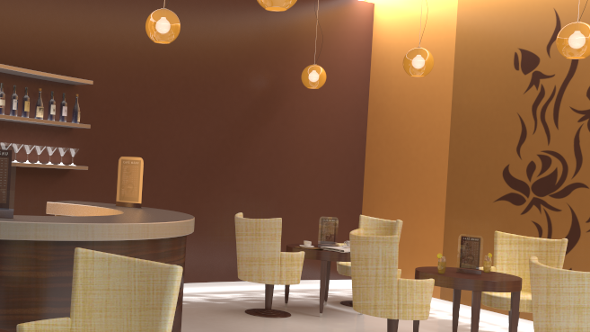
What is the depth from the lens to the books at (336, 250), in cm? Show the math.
Edge pixels: (318, 248), (350, 250)
Real size across the line of sight ≈ 33.3 cm
Apparent size = √((350 − 318)² + (250 − 248)²) = 32 px
Focal length ≈ 800 px
Depth = focal length × real size ÷ apparent size = 800 × 33.3 ÷ 32 = 832.5 cm
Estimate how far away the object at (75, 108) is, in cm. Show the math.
Edge pixels: (77, 94), (75, 123)
Real size across the line of sight ≈ 30.4 cm
Apparent size = √((77 − 75)² + (123 − 94)²) = 29 px
Depth = focal length × real size ÷ apparent size = 800 × 30.4 ÷ 29 = 838.6 cm
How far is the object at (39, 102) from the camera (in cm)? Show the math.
Edge pixels: (41, 89), (38, 119)
Real size across the line of sight ≈ 28.8 cm
Apparent size = √((41 − 38)² + (119 − 89)²) = 30 px
Depth = focal length × real size ÷ apparent size = 800 × 28.8 ÷ 30 = 768.0 cm
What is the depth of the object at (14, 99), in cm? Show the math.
Edge pixels: (16, 86), (13, 116)
Real size across the line of sight ≈ 28.4 cm
Apparent size = √((16 − 13)² + (116 − 86)²) = 30 px
Depth = focal length × real size ÷ apparent size = 800 × 28.4 ÷ 30 = 757.3 cm
